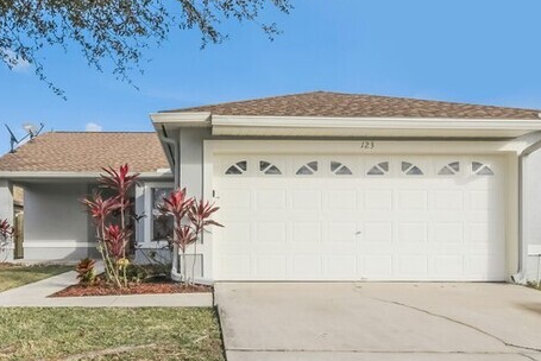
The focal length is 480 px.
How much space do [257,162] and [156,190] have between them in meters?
6.50

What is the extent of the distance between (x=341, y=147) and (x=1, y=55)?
5.85m

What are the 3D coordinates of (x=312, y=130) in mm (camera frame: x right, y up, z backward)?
(707, 882, -8511)

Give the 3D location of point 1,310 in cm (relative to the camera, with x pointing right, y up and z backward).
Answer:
(-354, -172, -608)

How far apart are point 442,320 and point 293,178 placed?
3685 millimetres

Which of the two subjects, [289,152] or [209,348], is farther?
[289,152]

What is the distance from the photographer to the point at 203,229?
329 inches

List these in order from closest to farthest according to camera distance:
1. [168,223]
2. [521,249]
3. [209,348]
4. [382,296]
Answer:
1. [209,348]
2. [382,296]
3. [521,249]
4. [168,223]

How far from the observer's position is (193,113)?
324 inches

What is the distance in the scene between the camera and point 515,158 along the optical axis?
9253 mm

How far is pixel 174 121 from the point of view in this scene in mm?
8232

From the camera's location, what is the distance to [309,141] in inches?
347

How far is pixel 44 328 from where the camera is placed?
513 cm

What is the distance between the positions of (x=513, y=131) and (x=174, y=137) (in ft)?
19.7

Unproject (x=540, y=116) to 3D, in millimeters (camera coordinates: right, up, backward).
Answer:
(4740, 1130, -9031)

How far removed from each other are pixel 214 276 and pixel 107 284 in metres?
1.88

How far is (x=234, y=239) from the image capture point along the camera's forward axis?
8.73 m

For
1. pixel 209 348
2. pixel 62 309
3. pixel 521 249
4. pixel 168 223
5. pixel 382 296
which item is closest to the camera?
pixel 209 348

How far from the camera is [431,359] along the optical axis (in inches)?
178

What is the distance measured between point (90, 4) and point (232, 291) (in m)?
4.72

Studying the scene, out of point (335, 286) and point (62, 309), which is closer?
point (62, 309)

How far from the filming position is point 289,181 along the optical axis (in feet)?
29.1

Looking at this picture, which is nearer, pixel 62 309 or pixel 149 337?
pixel 149 337
